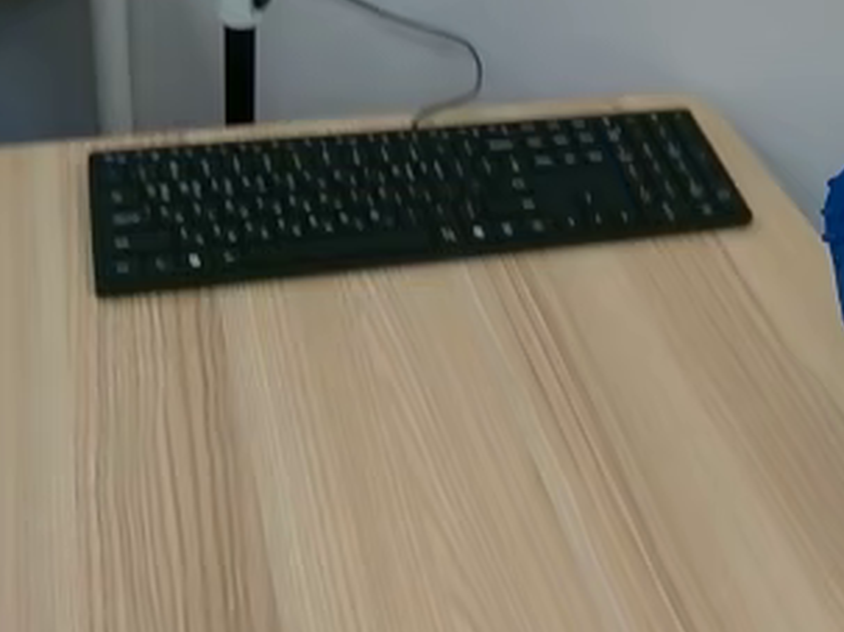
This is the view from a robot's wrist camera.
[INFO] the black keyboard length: 16 inches.
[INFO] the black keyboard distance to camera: 27 inches.
